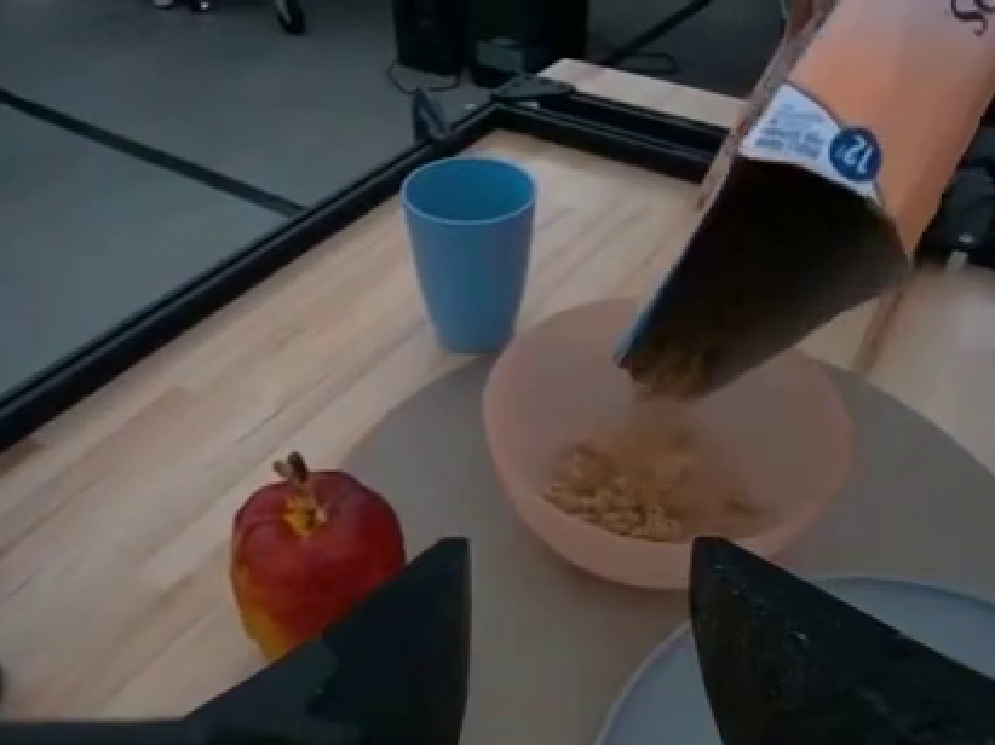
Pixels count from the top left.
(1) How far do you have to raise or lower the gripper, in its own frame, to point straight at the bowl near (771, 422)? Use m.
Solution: Down 0.074 m.
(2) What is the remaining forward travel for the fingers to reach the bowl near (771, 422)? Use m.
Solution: 0.293 m.
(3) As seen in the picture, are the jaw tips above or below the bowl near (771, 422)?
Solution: Below.
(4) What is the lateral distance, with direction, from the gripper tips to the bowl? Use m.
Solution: Right 0.119 m.
